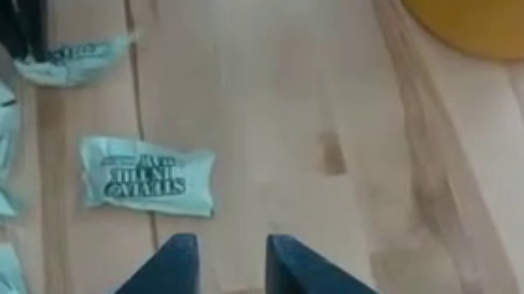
Teleop here, how wide is the pale green sachet at pixel (143, 176) so I can set the jaws? Answer in a sentence. -> The real width of the pale green sachet at pixel (143, 176) is roughly 1 inch.
Please tell me how long the pale green sachet at pixel (143, 176) is. Answer in a sentence. -> Measured end to end, the pale green sachet at pixel (143, 176) is approximately 2 inches.
